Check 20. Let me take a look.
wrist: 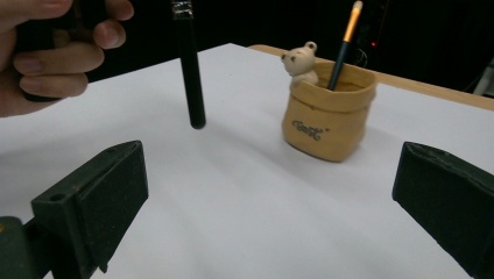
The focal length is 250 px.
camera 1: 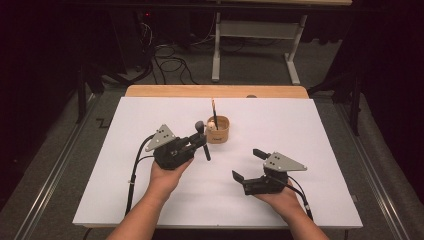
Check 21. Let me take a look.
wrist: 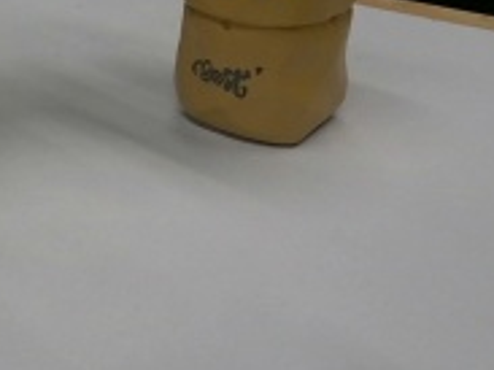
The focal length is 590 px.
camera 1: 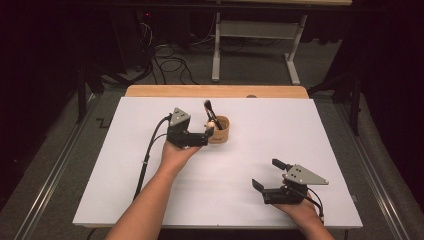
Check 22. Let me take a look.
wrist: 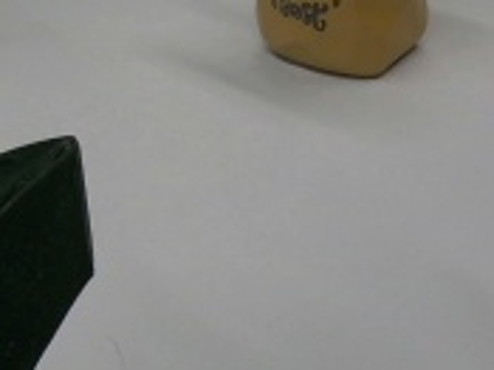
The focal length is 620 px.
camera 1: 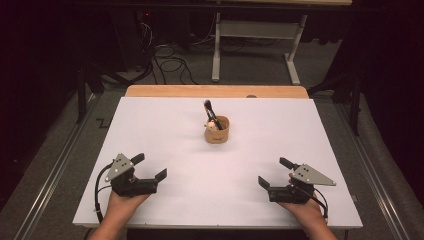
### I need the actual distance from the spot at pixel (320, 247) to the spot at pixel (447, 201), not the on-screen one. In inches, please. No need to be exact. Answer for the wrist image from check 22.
That's roughly 2 inches.

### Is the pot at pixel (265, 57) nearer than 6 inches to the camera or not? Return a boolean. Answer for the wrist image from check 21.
false

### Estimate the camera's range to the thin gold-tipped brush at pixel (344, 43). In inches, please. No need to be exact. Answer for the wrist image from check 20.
The depth is 10 inches.

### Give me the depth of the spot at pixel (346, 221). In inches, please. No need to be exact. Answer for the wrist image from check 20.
Looks like 8 inches.

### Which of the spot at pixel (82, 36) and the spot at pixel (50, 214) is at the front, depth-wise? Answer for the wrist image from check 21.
Should be the spot at pixel (50, 214).

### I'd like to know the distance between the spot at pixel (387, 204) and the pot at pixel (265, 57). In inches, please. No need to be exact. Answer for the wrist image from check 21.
That's roughly 3 inches.

